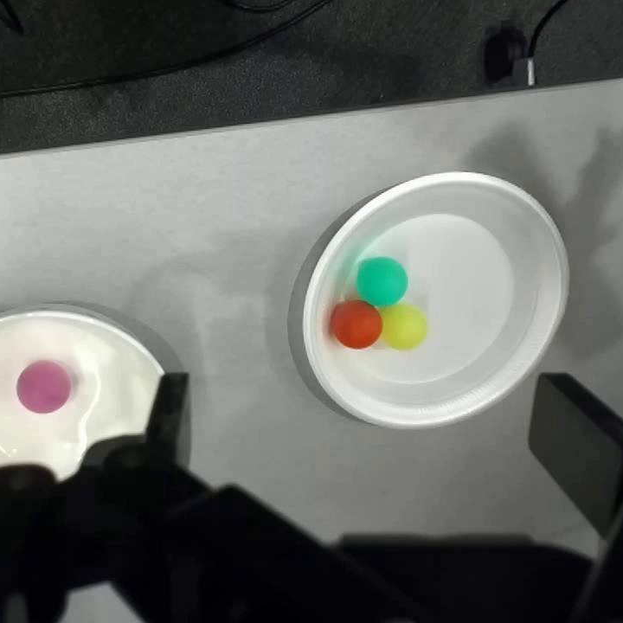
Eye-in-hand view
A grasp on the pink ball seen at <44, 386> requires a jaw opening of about 4 centimeters.
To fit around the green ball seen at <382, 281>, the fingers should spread 4 centimeters.
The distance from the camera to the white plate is 54 centimeters.
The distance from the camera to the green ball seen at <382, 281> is 49 centimeters.
